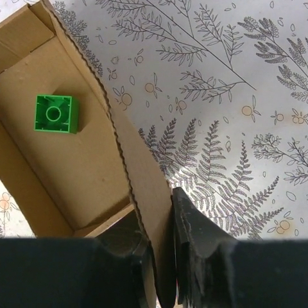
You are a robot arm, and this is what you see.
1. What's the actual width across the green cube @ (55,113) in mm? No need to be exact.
37 mm
